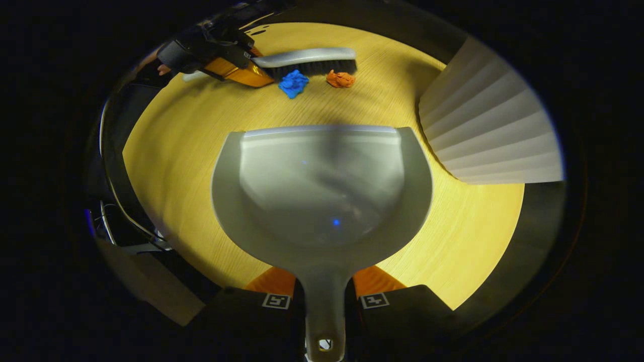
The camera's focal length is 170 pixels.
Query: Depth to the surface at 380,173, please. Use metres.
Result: 0.161
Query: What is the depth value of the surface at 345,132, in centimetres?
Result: 16.1
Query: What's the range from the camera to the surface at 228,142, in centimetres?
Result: 14.6
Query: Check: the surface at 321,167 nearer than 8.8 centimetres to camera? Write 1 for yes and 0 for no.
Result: 0
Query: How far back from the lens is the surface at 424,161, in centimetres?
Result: 12.8
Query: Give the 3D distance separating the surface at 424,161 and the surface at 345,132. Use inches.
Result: 3.4
